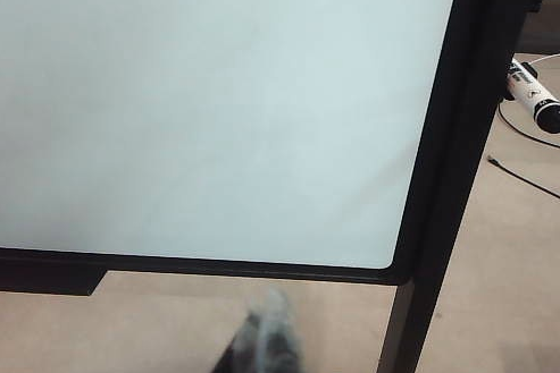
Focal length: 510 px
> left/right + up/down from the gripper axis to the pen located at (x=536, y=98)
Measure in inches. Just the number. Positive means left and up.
(-4.8, -1.9)
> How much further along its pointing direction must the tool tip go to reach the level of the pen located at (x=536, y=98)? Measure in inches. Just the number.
6.9
